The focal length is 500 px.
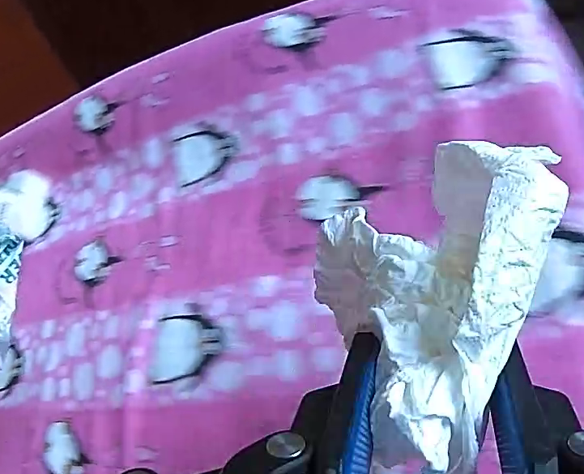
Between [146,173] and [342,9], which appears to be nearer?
[342,9]

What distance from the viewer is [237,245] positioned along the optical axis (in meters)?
0.302

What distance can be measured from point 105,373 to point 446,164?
250 mm

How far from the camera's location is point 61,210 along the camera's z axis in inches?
16.73

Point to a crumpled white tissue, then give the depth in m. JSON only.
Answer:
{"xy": [453, 290], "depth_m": 0.102}

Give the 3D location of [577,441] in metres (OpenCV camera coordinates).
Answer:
(0.045, 0.035, 0.067)

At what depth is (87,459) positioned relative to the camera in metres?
0.259

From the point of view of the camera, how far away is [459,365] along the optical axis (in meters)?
0.090

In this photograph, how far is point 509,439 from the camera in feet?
0.250

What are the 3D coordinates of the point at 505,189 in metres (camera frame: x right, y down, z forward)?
(0.042, -0.010, 0.093)

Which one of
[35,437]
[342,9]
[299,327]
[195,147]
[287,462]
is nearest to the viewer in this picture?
[287,462]

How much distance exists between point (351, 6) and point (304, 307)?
0.215 m

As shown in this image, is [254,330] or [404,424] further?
[254,330]

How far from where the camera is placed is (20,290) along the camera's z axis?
39.1 centimetres

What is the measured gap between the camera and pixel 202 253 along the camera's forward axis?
12.25 inches

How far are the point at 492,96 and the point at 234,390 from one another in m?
0.213

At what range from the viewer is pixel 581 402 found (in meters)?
0.163

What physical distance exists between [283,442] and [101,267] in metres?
0.306
